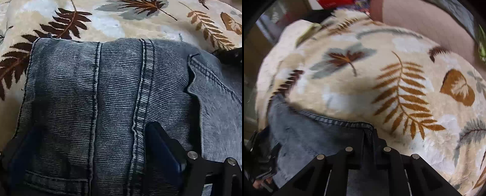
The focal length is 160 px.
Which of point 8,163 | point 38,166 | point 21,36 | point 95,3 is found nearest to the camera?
point 8,163

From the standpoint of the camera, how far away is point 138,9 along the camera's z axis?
24.2 centimetres

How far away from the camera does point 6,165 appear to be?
0.181 feet

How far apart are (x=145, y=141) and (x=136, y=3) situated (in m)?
0.259

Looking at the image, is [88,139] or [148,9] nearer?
[88,139]

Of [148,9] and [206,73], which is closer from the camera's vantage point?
[206,73]

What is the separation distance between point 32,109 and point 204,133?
5.13 inches

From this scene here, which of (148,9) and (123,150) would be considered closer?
(123,150)

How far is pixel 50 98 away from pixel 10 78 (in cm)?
5.0

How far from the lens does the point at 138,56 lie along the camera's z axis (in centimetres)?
11.6

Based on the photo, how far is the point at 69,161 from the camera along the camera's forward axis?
89 millimetres

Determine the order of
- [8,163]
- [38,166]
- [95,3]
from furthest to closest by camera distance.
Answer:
[95,3] → [38,166] → [8,163]

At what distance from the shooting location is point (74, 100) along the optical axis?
100mm

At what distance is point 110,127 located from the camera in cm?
9.8

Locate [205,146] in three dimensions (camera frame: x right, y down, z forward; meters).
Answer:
(0.067, 0.038, 0.104)

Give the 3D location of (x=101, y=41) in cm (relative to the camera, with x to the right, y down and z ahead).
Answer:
(-2.2, -6.9, 18.1)

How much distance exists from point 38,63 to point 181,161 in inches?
4.88

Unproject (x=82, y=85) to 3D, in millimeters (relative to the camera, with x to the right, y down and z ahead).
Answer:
(-26, -8, 103)

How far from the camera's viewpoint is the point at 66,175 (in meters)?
0.086

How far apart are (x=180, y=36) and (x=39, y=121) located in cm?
21.8

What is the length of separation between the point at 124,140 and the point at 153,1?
0.953 ft

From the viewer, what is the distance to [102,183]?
87mm

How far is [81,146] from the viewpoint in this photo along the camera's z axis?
92 millimetres
